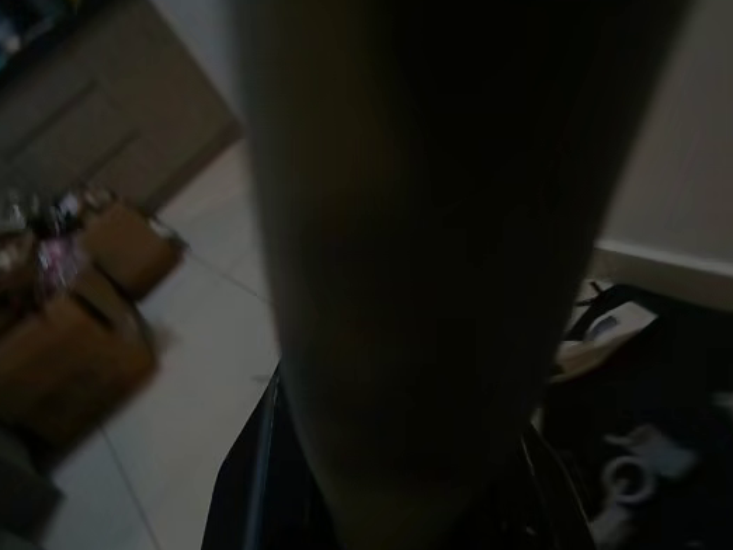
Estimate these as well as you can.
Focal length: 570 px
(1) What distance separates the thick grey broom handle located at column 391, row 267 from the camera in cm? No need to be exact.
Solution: approximately 5cm
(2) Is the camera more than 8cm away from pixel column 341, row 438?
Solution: no
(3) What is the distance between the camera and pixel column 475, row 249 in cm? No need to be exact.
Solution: approximately 5cm
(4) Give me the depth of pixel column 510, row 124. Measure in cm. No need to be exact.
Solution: approximately 4cm
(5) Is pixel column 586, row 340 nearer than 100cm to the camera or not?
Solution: yes
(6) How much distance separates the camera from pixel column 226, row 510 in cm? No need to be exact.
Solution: approximately 6cm
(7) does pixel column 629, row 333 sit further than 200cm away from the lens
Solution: no
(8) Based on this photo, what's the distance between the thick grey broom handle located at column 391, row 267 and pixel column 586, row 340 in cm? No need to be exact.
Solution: approximately 72cm
